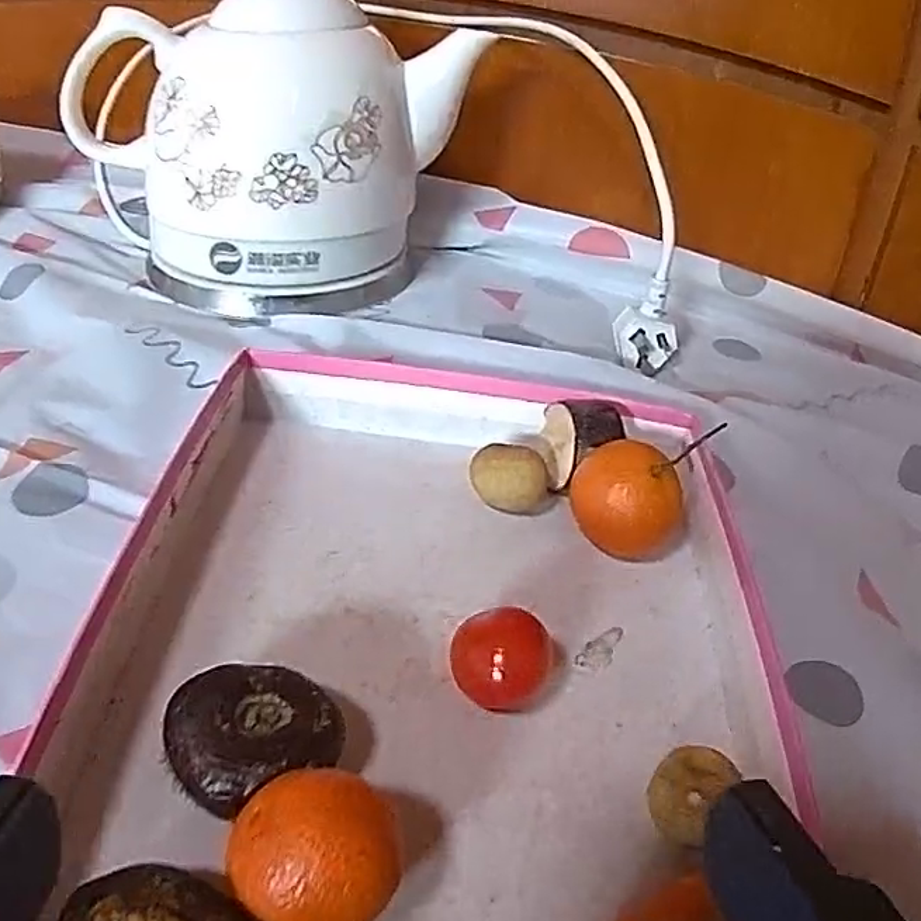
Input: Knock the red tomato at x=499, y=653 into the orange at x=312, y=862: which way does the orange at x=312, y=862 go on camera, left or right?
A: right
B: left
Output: B: left
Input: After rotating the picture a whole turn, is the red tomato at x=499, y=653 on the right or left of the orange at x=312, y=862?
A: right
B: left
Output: A: right
